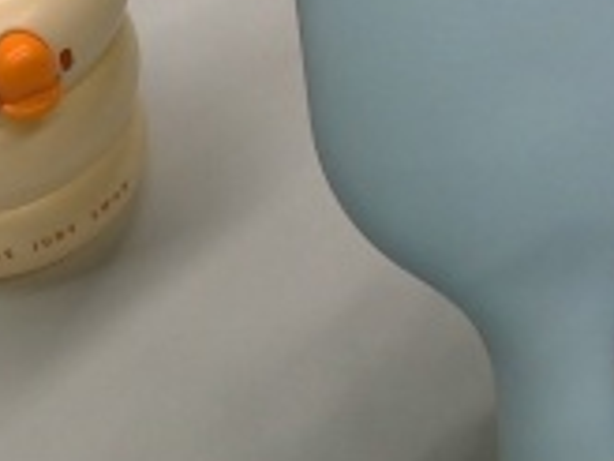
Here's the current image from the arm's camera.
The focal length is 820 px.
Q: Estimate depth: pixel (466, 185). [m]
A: 0.14 m.
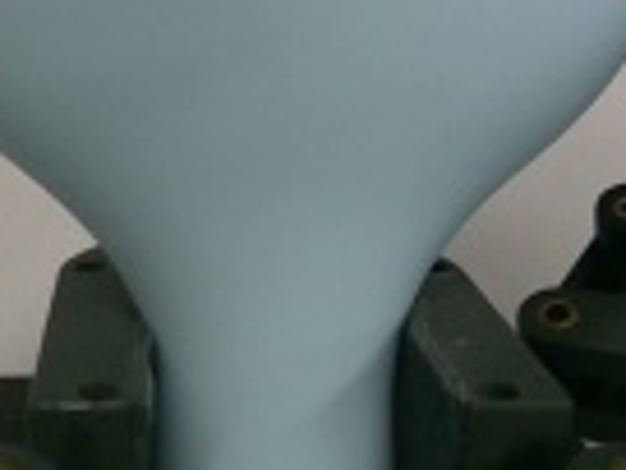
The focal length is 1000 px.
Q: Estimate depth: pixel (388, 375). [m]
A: 0.09 m.
